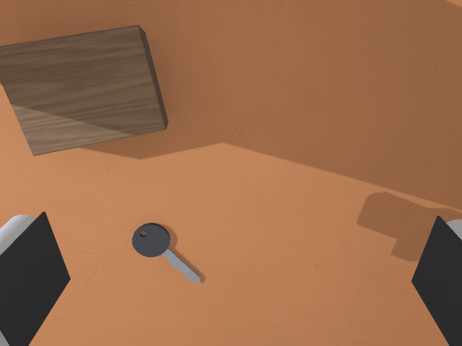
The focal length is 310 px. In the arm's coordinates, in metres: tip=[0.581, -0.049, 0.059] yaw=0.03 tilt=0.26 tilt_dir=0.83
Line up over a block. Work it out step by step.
Block: at (82, 89)
Going straight down, the gripper lands at: (211, 156)
Error right in the image ≈ -0.056 m
Error up in the image ≈ 0.038 m
Image right, in the arm's axes = (cos(yaw), sin(yaw)) = (cos(0.03), sin(0.03)) = (1.000, 0.030)
Image up, in the arm's axes = (-sin(yaw), cos(yaw)) = (-0.030, 1.000)
Move = error right * image right + error up * image up = -0.056 * (1.000, 0.030) + 0.038 * (-0.030, 1.000) = (-0.057, 0.036) m
Goal = tip + move = (0.581, -0.049) + (-0.057, 0.036) = (0.524, -0.013) m
Length of the move = sqrt((-0.057)^2 + 0.036^2) = 0.067 m
Lined up before the move (within 0.02 m)? 0.067 >= 0.02, so no
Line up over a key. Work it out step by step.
Key: at (160, 246)
Going straight down, the gripper lands at: (211, 156)
Error right in the image ≈ -0.033 m
Error up in the image ≈ -0.055 m
Image right, in the arm's axes = (cos(yaw), sin(yaw)) = (cos(0.03), sin(0.03)) = (1.000, 0.030)
Image up, in the arm's axes = (-sin(yaw), cos(yaw)) = (-0.030, 1.000)
Move = error right * image right + error up * image up = -0.033 * (1.000, 0.030) + (-0.055) * (-0.030, 1.000) = (-0.031, -0.056) m
Goal = tip + move = (0.581, -0.049) + (-0.031, -0.056) = (0.550, -0.105) m
Length of the move = sqrt((-0.031)^2 + (-0.056)^2) = 0.064 m
Lined up before the move (within 0.02 m)? 0.064 >= 0.02, so no
